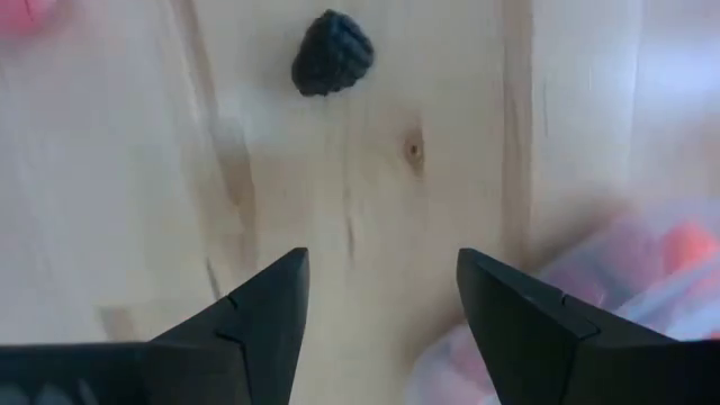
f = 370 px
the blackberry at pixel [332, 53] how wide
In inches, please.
1.1 inches
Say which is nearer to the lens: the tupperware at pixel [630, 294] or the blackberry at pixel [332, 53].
the blackberry
